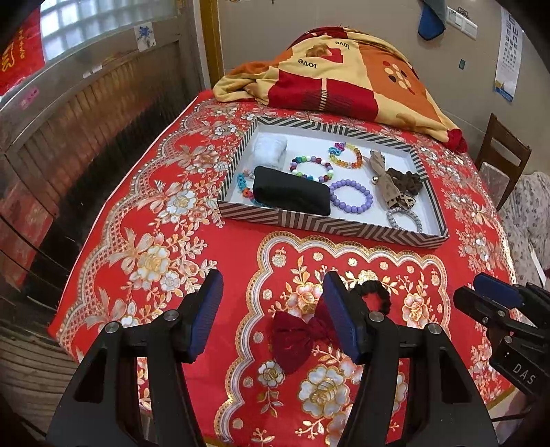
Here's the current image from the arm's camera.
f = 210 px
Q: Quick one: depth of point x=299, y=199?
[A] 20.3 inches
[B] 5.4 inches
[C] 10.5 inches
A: C
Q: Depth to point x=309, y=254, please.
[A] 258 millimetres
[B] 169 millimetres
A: A
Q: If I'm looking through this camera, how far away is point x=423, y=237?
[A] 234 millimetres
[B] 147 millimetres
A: A
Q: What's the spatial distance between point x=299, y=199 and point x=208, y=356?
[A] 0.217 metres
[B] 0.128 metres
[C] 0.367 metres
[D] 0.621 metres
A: A
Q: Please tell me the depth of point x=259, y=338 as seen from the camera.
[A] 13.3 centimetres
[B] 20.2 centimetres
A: B
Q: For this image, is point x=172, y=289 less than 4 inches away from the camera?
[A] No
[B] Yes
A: A
